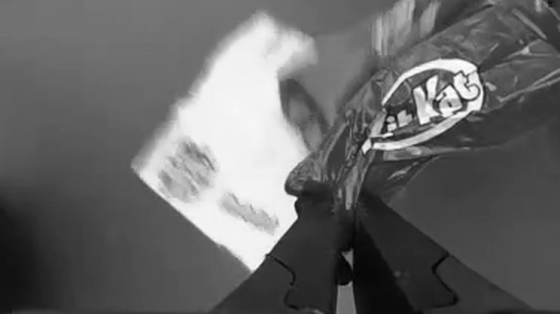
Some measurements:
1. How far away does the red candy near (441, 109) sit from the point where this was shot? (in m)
0.096m
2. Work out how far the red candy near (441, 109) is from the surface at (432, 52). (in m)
0.013m
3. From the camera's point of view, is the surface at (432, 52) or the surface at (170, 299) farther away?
The surface at (170, 299)
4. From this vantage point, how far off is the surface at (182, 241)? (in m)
0.172m
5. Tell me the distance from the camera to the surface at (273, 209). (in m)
0.159m
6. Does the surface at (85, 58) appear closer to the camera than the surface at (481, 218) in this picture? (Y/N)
N
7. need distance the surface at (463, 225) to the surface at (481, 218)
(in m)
0.006m
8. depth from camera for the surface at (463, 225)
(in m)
0.146m
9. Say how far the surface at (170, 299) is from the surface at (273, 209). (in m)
0.048m
